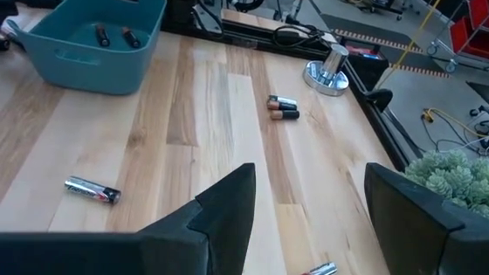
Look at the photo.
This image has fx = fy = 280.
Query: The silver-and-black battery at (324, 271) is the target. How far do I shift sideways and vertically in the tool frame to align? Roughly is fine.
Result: right: 3 cm, then down: 19 cm
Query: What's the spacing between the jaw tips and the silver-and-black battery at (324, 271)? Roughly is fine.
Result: 23 cm
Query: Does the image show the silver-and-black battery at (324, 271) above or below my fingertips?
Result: below
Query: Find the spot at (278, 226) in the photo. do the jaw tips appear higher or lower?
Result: higher
